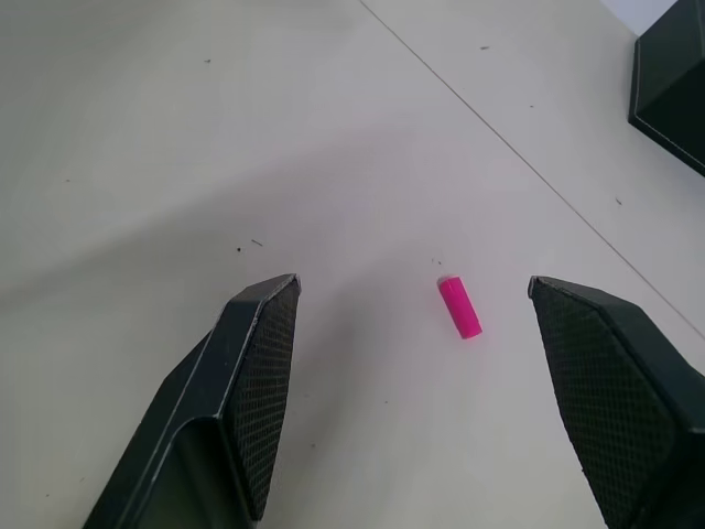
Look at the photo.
* **the surface at (593, 336) camera range:** 0.073 metres
* **the surface at (679, 468) distance to camera:** 0.056 metres
* **estimated depth of the surface at (624, 507):** 0.065 metres
* **closest between the surface at (638, 348) and the surface at (444, 73):** the surface at (638, 348)
* **camera-to-surface at (639, 506) distance:** 0.062 metres
* **estimated depth of the surface at (554, 344):** 0.089 metres
